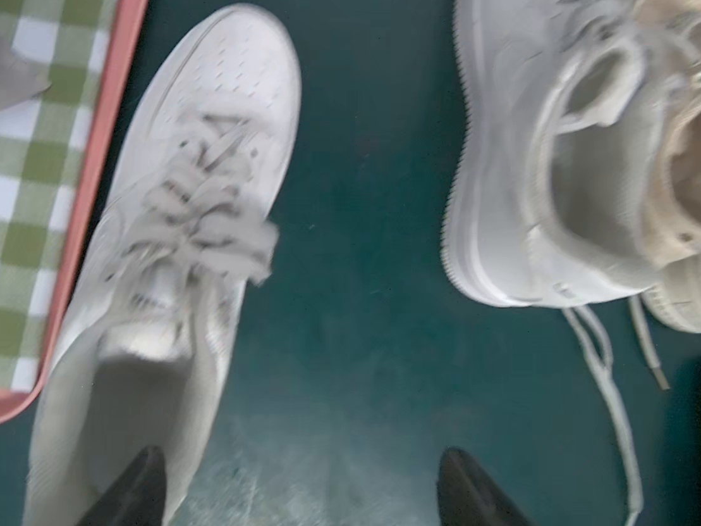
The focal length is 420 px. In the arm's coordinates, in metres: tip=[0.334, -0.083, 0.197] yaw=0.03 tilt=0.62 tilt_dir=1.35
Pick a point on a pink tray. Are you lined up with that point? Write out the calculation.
Pink tray: pixel (124, 66)
Going straight down, the gripper lands at: (256, 361)
Error right in the image ≈ -0.086 m
Error up in the image ≈ 0.174 m
Image right, in the arm's axes = (cos(yaw), sin(yaw)) = (cos(0.03), sin(0.03)) = (1.000, 0.030)
Image up, in the arm's axes = (-sin(yaw), cos(yaw)) = (-0.030, 1.000)
Move = error right × image right + error up × image up = -0.086 × (1.000, 0.030) + 0.174 × (-0.030, 1.000) = (-0.091, 0.171) m
New position = tip + move = (0.334, -0.083) + (-0.091, 0.171) = (0.243, 0.088) m
Distance to move = √((-0.091)² + 0.171²) = 0.194 m
Lined up (within 0.02 m)? 0.194 ≥ 0.02, so no
